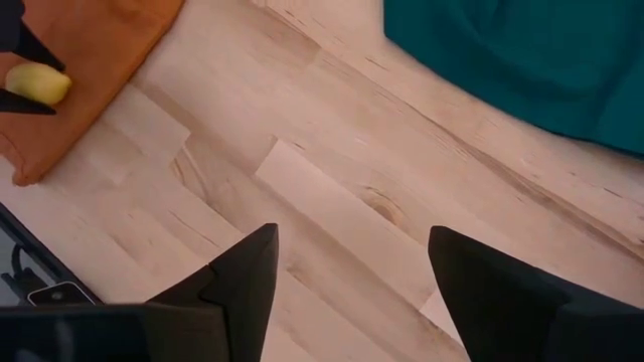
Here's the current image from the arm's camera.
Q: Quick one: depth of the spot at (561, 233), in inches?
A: Around 10.3in.
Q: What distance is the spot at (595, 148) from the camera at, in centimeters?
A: Around 25.9cm.
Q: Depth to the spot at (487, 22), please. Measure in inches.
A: Around 10.6in.
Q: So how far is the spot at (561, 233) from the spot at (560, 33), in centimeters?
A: Around 16.2cm.
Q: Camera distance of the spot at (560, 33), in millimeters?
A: Around 263mm.
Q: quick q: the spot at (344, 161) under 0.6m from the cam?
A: Yes.
